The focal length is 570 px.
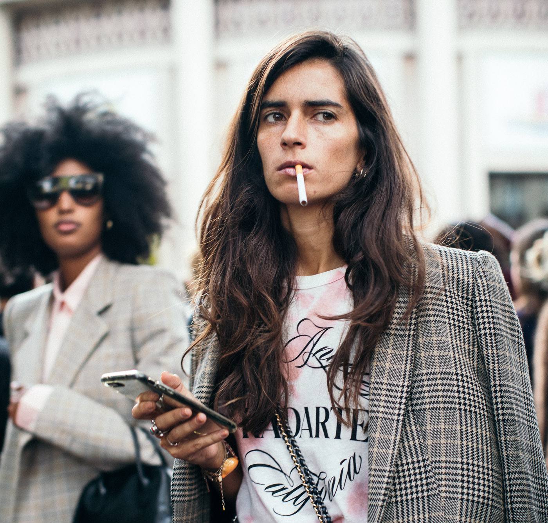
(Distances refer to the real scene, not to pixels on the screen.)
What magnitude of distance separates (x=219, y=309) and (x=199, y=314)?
4.2 inches

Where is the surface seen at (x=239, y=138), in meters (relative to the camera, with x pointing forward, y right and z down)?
(2.05, -0.12, -0.44)

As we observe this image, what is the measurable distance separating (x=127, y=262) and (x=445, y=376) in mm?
1919

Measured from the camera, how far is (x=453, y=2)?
1556 cm

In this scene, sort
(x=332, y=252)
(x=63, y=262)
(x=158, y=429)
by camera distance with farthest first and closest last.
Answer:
(x=63, y=262) → (x=332, y=252) → (x=158, y=429)

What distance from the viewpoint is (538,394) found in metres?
2.62

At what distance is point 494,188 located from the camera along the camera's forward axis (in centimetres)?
1638

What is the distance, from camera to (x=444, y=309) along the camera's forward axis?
1.60m

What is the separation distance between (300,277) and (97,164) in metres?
1.75

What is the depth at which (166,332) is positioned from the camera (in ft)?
8.33

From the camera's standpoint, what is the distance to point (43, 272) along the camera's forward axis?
11.1 ft

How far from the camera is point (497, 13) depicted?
16078 millimetres

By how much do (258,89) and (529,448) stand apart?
1331mm

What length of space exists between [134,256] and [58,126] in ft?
2.88

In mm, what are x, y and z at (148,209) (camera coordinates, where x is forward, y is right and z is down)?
(3209, -705, -289)

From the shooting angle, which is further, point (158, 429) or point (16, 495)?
point (16, 495)

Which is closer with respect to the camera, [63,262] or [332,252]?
[332,252]

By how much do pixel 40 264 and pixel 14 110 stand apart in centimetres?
1738

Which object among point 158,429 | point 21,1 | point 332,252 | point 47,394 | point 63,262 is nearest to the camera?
point 158,429

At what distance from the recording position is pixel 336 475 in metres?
1.56

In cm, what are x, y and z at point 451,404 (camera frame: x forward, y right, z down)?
(151, 47, 38)

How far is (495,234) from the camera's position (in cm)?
414

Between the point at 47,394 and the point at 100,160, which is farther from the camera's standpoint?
the point at 100,160
